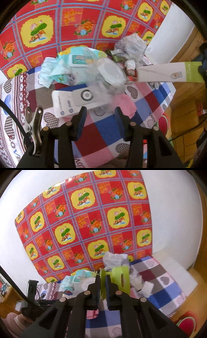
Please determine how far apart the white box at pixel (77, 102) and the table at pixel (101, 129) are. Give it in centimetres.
About 9.8 centimeters, straight-line.
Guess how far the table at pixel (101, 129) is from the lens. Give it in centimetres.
Roughly 19.7 centimeters.
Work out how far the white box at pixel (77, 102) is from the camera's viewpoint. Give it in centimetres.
Depth: 19.0 centimeters.
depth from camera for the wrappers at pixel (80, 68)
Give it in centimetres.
Roughly 24.3 centimeters.
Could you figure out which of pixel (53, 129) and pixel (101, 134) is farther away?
That's pixel (101, 134).
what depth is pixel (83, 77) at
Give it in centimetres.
It's 24.4 centimeters away.
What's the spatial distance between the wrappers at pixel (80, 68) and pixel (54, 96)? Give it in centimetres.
approx 11.8 centimeters
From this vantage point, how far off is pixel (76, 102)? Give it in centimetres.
Somewhere near 18.8 centimeters.
